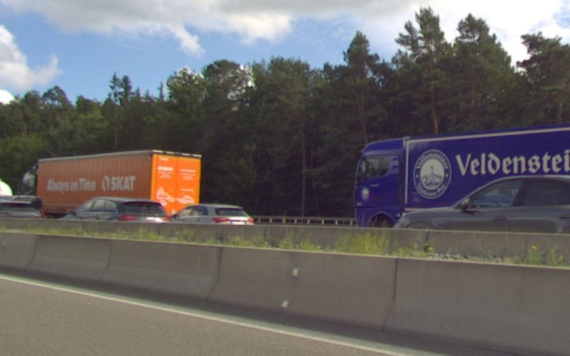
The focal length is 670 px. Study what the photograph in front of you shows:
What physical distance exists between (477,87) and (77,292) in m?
50.0

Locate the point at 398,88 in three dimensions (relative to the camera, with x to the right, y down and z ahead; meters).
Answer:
(12.04, -9.27, 69.64)

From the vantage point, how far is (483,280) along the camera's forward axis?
6482mm

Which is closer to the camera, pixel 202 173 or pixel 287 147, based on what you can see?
pixel 202 173

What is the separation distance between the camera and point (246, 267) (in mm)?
9551

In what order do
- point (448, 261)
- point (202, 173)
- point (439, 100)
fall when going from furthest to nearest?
point (439, 100)
point (202, 173)
point (448, 261)

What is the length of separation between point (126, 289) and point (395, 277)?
5.88m

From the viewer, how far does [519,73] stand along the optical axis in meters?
55.3

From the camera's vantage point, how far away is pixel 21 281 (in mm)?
14011

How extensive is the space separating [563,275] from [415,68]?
56995mm

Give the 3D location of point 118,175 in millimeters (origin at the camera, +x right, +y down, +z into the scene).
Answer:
(-8150, -113, 35402)

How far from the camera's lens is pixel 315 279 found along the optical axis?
27.5 ft

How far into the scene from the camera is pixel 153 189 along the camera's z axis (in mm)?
32161

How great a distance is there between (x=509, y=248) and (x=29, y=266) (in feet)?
36.8

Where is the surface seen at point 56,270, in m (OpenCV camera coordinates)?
(-4.48, 1.81, 14.30)

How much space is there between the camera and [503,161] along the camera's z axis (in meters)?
17.7

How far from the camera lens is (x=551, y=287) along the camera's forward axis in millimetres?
5857

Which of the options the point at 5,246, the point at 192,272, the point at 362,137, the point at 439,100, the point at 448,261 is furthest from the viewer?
the point at 362,137

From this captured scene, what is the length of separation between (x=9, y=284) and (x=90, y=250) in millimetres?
1615

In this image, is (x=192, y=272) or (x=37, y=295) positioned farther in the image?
(x=37, y=295)

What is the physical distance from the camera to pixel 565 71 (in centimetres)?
4816

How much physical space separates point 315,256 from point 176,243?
389cm

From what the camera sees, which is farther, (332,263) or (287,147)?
(287,147)
